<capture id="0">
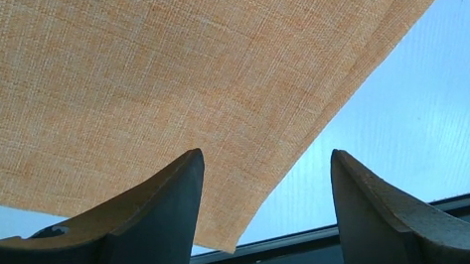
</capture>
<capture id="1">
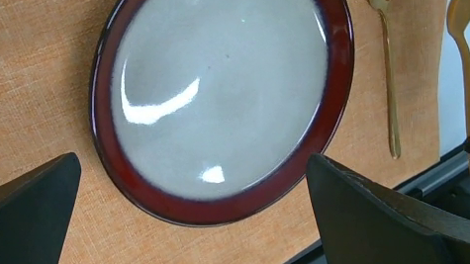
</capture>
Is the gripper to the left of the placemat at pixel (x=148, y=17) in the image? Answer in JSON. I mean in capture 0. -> {"estimate": false}
